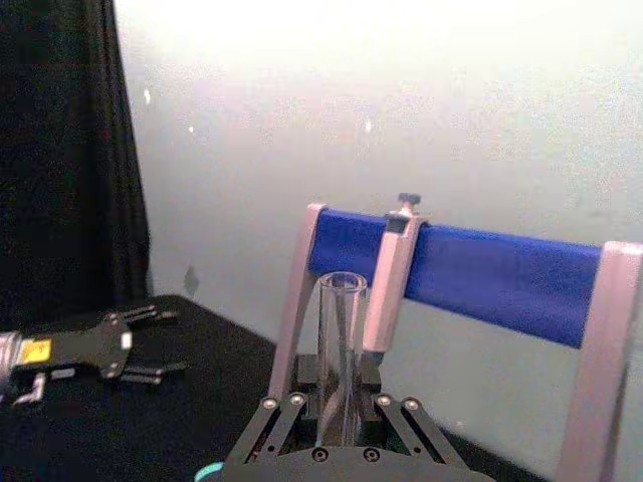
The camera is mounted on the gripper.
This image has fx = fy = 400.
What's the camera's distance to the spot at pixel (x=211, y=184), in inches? roughly 30.0 in
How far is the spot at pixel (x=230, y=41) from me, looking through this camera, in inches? roughly 25.8 in
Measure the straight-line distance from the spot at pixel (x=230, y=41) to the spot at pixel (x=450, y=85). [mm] roughly 410 mm
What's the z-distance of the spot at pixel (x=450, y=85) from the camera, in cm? roughly 41.4 cm
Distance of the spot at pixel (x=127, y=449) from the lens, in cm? roughly 44.6 cm
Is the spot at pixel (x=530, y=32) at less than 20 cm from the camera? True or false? false
